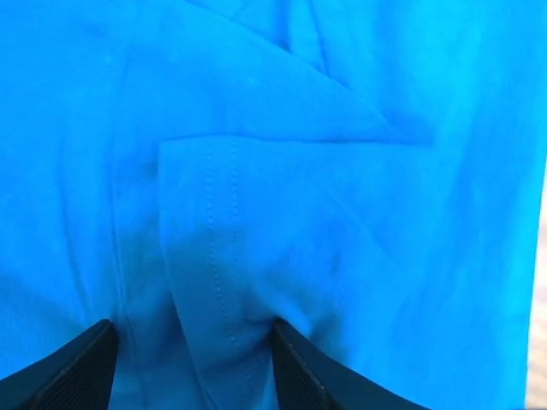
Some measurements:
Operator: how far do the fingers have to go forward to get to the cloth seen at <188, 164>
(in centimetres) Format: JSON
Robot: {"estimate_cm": 2.8}
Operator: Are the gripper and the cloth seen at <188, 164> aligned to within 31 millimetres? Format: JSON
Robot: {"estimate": false}
